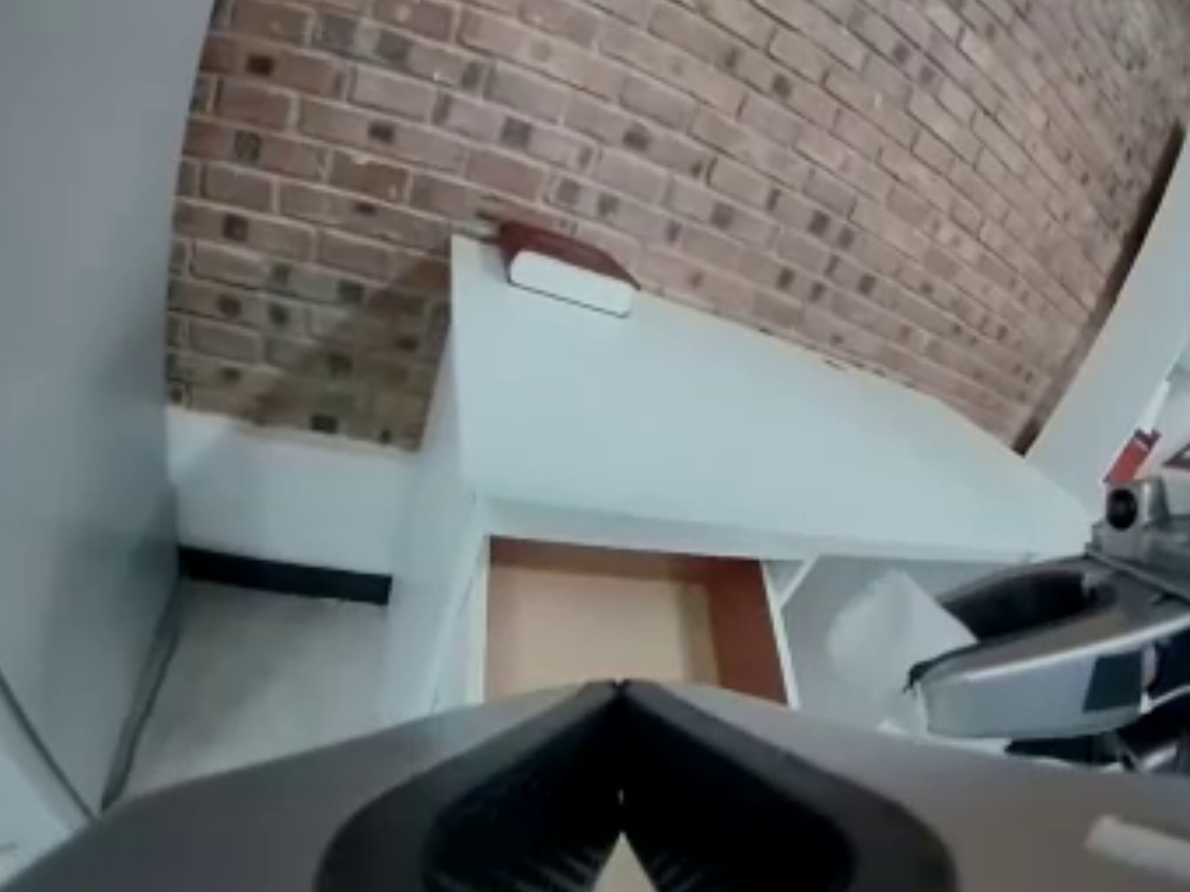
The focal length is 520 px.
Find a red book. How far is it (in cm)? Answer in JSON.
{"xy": [558, 267], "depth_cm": 59.5}
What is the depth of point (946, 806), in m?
0.048
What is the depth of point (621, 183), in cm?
77.6
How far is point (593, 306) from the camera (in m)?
0.628
